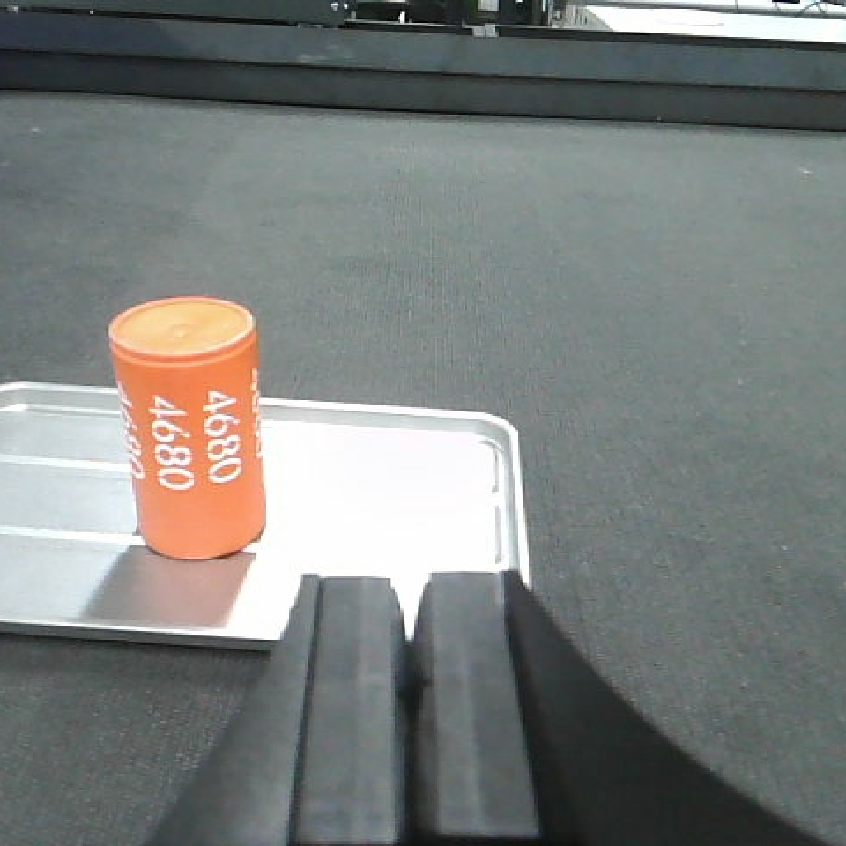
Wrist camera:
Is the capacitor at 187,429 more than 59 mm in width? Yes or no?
no
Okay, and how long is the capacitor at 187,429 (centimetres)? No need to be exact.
9
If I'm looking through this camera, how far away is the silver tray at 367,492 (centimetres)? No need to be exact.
34
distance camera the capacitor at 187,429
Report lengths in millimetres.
279
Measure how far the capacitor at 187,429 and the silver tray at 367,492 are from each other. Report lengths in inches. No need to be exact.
3
